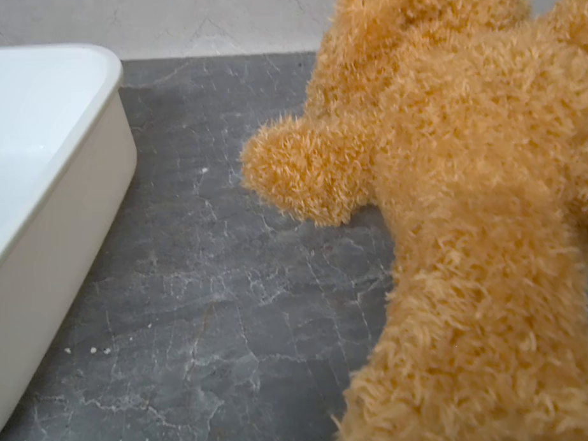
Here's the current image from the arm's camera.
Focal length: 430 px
The depth of the point at (464, 140) is 16.8 cm.
The brown teddy bear at (485, 160) and the box at (69, 215) differ in depth, and the closer of them is the brown teddy bear.
Straight-line distance, the brown teddy bear at (485, 160) to the box at (69, 215): 19.1 cm.
The distance from the camera to the point at (423, 67) is 20.3 cm.
The point at (206, 294) lies at roughly 23.2 cm from the camera.
